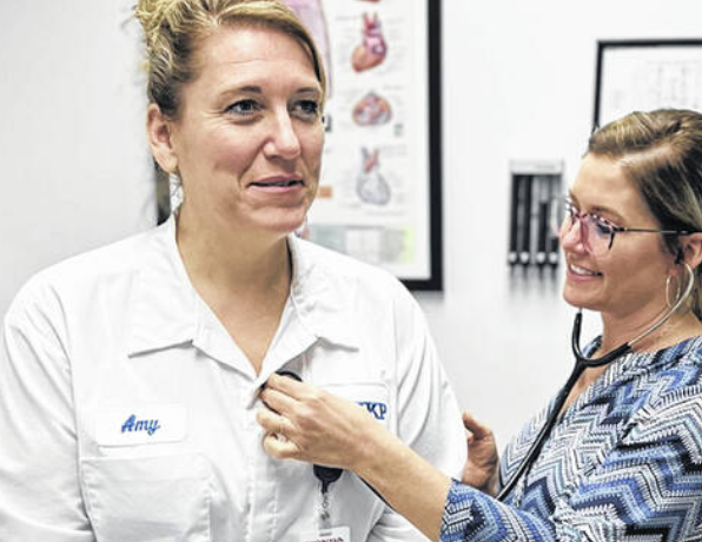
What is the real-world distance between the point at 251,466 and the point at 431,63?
99cm

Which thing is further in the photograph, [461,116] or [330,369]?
[461,116]

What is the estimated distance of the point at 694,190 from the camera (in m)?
1.12

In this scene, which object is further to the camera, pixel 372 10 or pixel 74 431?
pixel 372 10

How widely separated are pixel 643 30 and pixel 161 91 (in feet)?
3.29

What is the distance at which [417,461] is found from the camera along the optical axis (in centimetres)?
113

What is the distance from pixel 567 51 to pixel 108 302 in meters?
1.06

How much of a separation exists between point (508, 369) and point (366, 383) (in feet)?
2.34

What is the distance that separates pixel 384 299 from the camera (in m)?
1.39

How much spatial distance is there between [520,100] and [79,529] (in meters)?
1.17

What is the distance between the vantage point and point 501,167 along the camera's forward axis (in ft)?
6.22

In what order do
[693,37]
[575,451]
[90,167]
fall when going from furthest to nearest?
[90,167] > [693,37] > [575,451]

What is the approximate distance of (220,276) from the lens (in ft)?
4.37

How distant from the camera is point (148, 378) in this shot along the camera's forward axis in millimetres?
1238

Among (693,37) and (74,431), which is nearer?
(74,431)

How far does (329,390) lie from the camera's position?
1278mm

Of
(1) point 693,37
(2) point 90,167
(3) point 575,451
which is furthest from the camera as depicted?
(2) point 90,167

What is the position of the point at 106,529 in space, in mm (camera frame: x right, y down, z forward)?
(-311, 330, 1204)

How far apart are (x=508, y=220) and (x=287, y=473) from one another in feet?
2.84

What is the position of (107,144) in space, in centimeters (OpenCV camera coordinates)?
(-53, -28, 210)

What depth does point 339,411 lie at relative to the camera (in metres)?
1.16

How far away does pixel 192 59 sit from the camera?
4.06 feet

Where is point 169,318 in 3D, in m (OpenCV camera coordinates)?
(-0.24, 0.06, 1.27)
